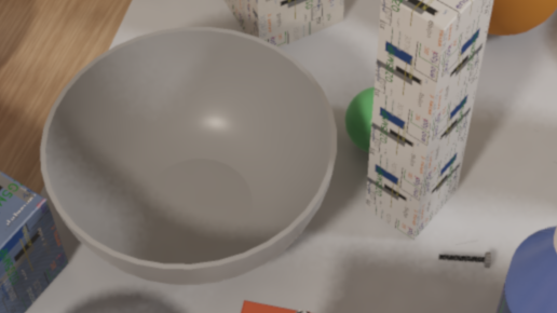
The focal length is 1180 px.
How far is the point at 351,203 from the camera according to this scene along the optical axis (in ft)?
2.417

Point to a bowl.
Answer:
(189, 154)

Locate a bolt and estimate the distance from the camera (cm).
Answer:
(469, 258), 70.6 cm

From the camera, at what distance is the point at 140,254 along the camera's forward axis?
0.706m

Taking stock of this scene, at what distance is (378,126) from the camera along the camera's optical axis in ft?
2.162

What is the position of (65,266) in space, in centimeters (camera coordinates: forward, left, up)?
(71.3, 12.9, -6.6)

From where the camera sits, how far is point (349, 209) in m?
0.734

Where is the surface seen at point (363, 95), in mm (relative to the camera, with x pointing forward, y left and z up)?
(736, -52, 38)

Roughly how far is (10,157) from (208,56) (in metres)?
0.147

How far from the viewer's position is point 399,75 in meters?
0.611

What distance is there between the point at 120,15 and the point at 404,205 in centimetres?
26.0

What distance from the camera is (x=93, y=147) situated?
28.69 inches

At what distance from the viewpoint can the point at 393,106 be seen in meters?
0.635

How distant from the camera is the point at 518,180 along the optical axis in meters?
0.744

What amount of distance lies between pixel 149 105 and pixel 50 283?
12.9 centimetres
